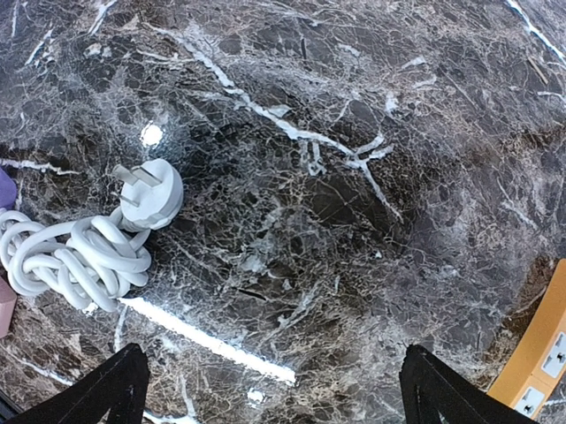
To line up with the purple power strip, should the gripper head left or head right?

left

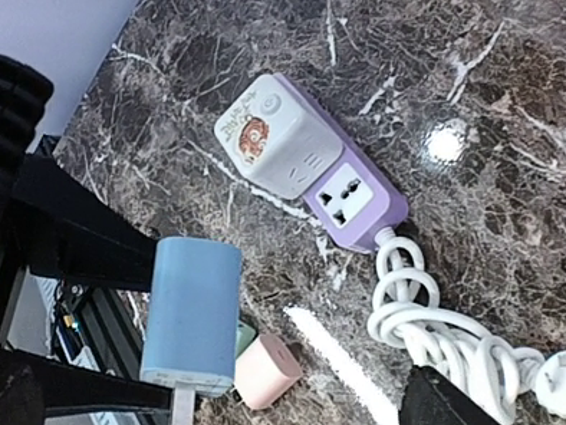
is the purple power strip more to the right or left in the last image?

right

